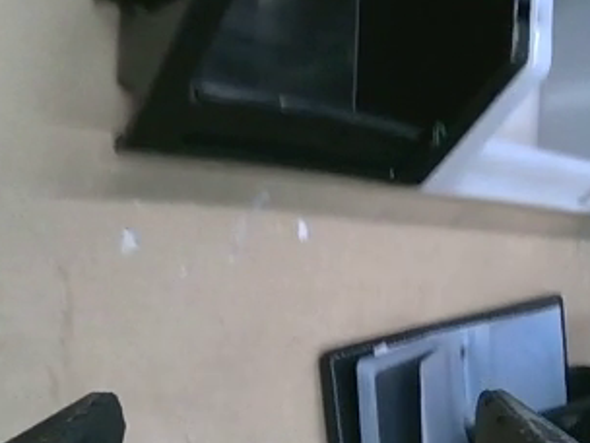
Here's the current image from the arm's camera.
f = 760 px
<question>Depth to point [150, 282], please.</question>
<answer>25.6 centimeters</answer>
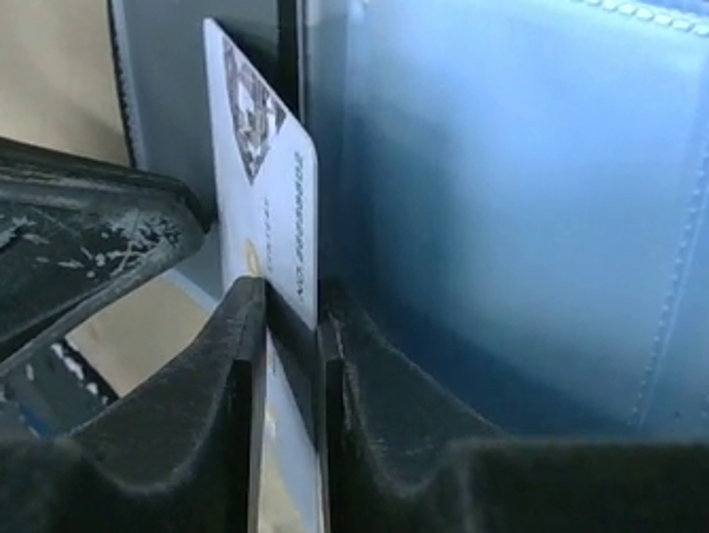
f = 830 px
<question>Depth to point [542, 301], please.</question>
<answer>11.2 centimeters</answer>
